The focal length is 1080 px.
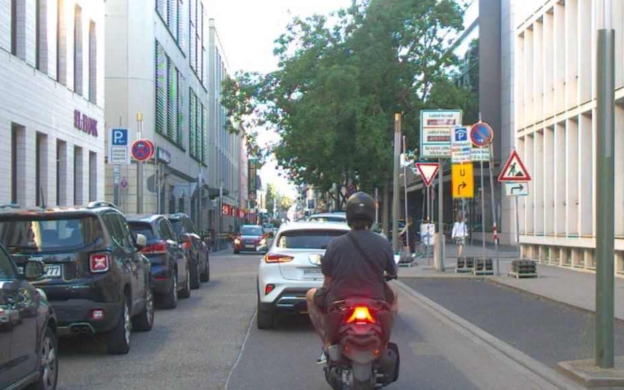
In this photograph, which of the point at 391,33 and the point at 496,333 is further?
the point at 391,33

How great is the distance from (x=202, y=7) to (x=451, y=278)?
55668 mm

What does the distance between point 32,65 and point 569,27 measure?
45.9 ft

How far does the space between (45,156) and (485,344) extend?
1792 cm

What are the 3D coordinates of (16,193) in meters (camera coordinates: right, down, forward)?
(-7.12, -0.02, 26.46)

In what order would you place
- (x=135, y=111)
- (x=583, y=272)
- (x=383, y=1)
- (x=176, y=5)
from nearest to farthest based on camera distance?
1. (x=583, y=272)
2. (x=135, y=111)
3. (x=383, y=1)
4. (x=176, y=5)

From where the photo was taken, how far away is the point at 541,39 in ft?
108

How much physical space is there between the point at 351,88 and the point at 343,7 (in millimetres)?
5055

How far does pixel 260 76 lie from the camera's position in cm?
5238

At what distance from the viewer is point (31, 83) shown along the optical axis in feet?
88.3

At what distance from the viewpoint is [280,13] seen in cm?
5481

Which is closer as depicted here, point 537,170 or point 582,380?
point 582,380

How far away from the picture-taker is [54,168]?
29531 millimetres

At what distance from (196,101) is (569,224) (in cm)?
4863

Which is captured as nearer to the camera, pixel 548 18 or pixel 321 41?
pixel 548 18

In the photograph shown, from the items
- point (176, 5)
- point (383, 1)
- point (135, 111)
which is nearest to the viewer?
point (135, 111)

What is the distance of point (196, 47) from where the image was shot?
2941 inches

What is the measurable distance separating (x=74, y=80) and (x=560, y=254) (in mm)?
14910

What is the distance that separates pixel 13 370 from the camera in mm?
7870

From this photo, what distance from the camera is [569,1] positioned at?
28.9 meters

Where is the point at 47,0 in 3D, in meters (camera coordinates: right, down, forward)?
(-6.95, -4.90, 29.05)

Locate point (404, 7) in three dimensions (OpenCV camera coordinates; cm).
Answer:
(428, -828, 5011)

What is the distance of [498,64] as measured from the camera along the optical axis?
5592cm
